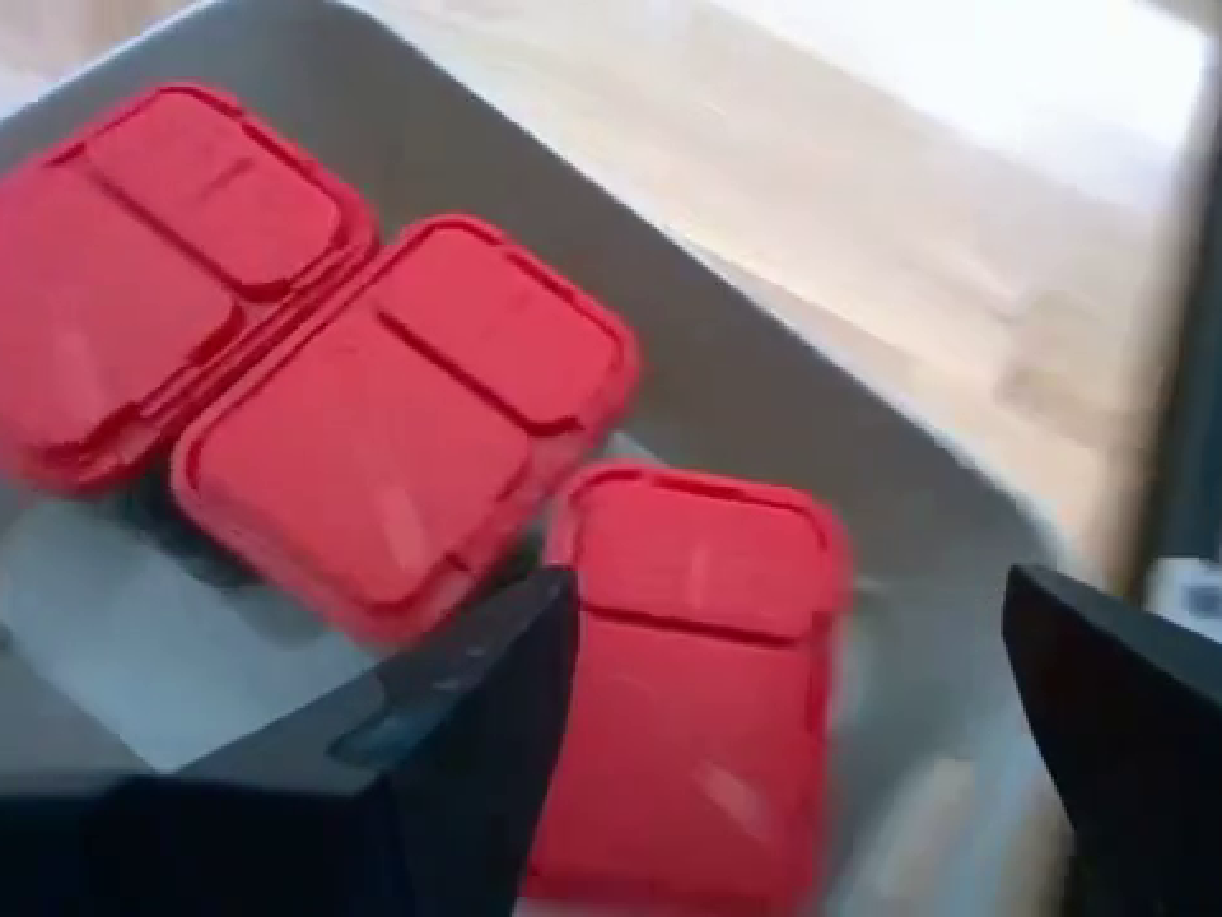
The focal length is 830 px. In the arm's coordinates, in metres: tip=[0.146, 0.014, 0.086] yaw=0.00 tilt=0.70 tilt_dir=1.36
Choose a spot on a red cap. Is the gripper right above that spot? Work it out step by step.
Red cap: at (115, 276)
Spot straight below the gripper: (769, 615)
Gap right in the image ≈ -0.106 m
Gap up in the image ≈ 0.051 m
Image right, in the arm's axes = (cos(yaw), sin(yaw)) = (cos(0.00), sin(0.00)) = (1.000, 0.000)
Image up, in the arm's axes = (-sin(yaw), cos(yaw)) = (0.000, 1.000)
Move = gap right × image right + gap up × image up = -0.106 × (1.000, 0.000) + 0.051 × (0.000, 1.000) = (-0.106, 0.051) m
Goal = tip + move = (0.146, 0.014) + (-0.106, 0.051) = (0.040, 0.065) m
Length of the move = √((-0.106)² + 0.051²) = 0.118 m
Lined up (within 0.02 m)? 0.118 ≥ 0.02, so no
